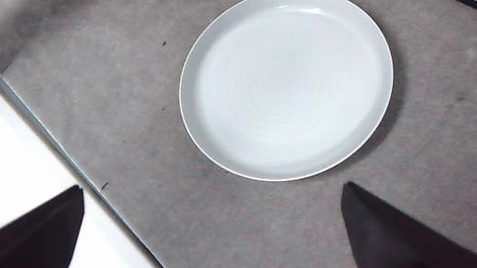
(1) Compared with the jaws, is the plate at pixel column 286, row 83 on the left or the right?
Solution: right
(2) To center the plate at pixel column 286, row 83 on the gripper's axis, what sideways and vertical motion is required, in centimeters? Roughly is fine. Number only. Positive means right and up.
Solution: [7, -5]
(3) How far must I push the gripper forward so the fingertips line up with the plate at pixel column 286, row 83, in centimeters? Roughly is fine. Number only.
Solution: 25
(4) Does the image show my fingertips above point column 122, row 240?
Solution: yes
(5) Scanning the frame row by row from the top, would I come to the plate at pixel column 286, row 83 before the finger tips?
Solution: yes
